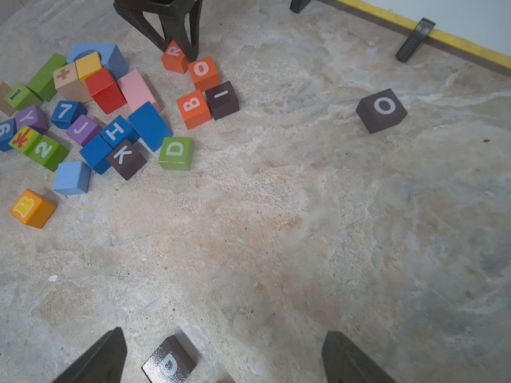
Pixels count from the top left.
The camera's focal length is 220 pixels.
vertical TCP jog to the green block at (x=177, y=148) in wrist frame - up 38 mm
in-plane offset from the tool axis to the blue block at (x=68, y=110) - left 192 mm and up 69 mm
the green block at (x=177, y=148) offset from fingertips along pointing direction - 178 mm
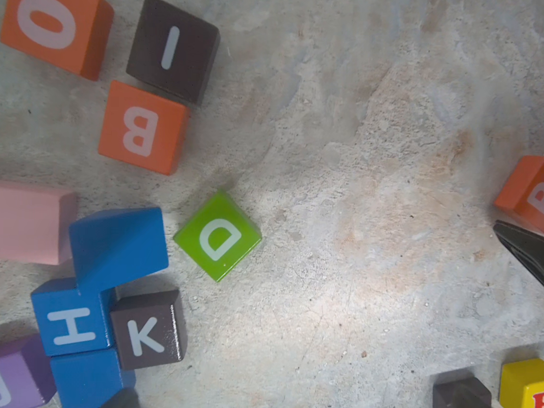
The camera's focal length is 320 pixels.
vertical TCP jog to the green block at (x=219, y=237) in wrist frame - up 13 mm
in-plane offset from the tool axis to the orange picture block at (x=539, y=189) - right 128 mm and up 22 mm
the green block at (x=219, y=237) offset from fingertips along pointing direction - 64 mm
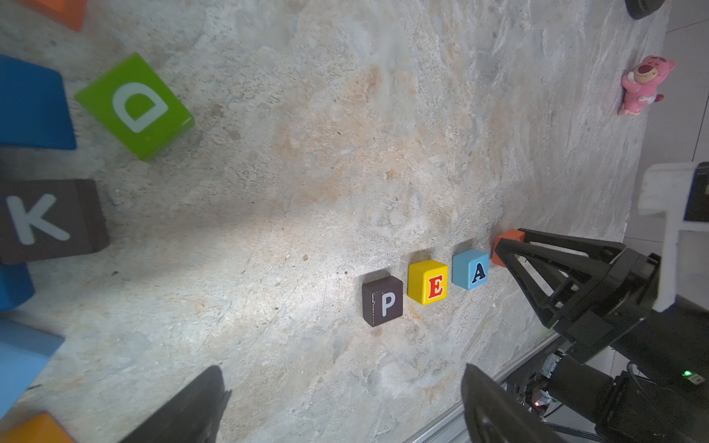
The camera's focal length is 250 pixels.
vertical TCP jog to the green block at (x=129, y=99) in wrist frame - up 88 mm
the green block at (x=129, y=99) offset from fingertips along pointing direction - 52 mm
